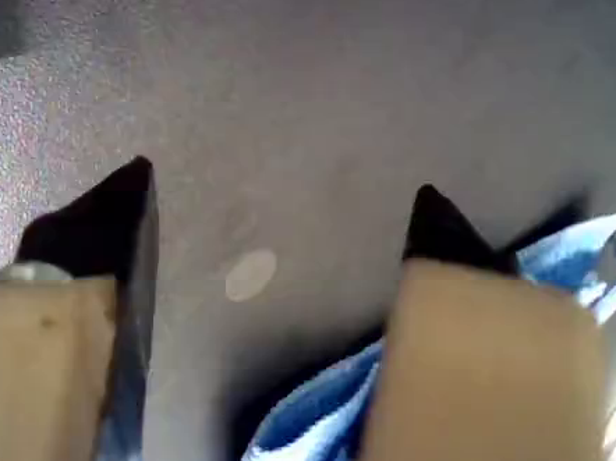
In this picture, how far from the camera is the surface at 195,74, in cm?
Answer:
Approx. 10.1 centimeters.
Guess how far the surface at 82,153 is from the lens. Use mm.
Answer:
Approx. 96 millimeters.
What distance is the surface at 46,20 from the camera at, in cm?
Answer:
Approx. 8.3 centimeters.
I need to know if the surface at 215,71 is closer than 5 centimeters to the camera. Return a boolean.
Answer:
False
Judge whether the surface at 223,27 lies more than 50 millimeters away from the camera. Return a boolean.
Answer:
True
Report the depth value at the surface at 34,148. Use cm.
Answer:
Approx. 9.1 centimeters.
